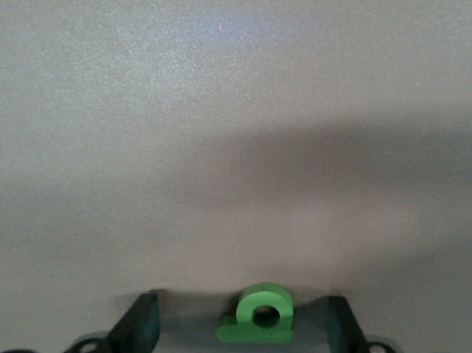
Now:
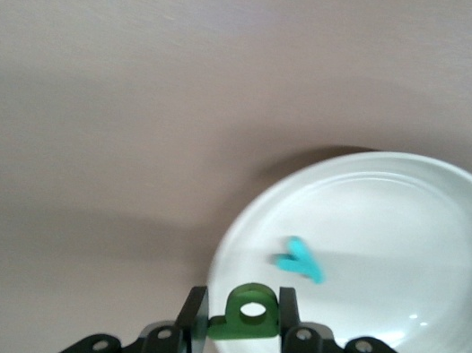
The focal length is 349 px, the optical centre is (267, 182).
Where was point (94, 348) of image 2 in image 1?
on the gripper
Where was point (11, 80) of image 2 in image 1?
[301, 33]
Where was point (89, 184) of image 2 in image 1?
[436, 168]
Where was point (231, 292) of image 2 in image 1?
moved
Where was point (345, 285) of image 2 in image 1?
out of view
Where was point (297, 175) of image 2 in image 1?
out of view
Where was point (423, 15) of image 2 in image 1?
out of view
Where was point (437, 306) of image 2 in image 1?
out of view
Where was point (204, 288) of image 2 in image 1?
on the gripper
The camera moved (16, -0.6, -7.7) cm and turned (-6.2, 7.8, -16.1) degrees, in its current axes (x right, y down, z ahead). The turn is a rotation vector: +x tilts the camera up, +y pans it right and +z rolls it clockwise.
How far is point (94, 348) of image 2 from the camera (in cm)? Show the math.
Same point in image 1: it moves with the camera, so can't triangulate
Estimated depth ≈ 10.7 cm
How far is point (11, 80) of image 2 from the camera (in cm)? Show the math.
Same point in image 1: (301, 33)
Lens distortion: small
Corrected for the turn = (301, 33) rotated by (6.2, -7.8, 16.1) degrees = (301, -2)
Shift in x = 301 − 11 = 290 px
Pixels from centre = 301 − 267 = 34 px
Depth = (focal length × move right − pixels from centre × move ahead) / shift = (349 × 16 − 34 × (-7.7)) / 290 = (5584 − (-261.8)) / 290 = 5845.8 / 290 = 20.2 cm
